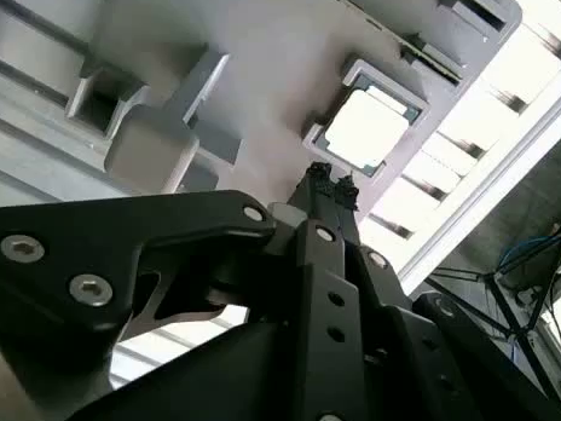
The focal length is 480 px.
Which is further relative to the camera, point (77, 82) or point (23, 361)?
point (77, 82)

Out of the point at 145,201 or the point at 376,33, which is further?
the point at 376,33

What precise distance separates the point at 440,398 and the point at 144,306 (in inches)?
2.34

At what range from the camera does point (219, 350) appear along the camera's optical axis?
0.077 meters

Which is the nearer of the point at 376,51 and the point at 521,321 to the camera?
the point at 376,51

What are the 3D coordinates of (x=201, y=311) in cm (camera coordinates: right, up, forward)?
(-1.8, -2.4, 11.1)

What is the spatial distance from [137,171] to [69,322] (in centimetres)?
12.8

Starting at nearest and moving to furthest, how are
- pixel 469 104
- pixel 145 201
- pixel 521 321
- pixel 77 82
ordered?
pixel 145 201, pixel 77 82, pixel 469 104, pixel 521 321

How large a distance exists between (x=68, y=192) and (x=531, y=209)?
50.69 inches

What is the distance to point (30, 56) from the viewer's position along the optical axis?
1.026 feet

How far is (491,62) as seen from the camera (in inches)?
12.02

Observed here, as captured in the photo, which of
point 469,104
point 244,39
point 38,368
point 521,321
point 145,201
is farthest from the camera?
point 521,321

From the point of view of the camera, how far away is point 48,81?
1.051 ft

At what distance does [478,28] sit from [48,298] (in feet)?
0.895

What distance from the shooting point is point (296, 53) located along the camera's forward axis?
11.84 inches

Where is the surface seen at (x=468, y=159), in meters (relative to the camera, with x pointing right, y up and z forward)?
(0.133, 0.036, 0.339)

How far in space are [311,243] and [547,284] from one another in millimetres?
1193

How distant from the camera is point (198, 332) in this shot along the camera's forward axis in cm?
42.8

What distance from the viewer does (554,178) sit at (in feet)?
4.173

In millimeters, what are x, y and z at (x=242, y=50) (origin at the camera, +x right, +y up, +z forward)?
(-23, 99, 301)

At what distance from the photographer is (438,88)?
0.307m

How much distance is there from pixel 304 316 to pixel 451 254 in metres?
1.422

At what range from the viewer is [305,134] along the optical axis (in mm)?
326
